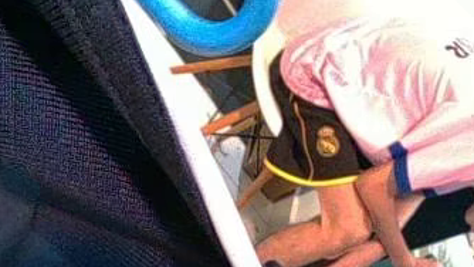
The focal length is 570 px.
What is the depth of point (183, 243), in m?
0.111
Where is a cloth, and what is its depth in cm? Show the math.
Position in the image: (415, 90)
Endpoints: (361, 151), (467, 38)
Size in the image = sqrt((467 - 361)^2 + (151 - 38)^2) = 155 px
True size: about 28.6 cm
Depth = focal length * true size / size in the image = 570 * 28.6 / 155 = 105.2 cm
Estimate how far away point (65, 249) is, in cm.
12.0
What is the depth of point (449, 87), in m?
1.053
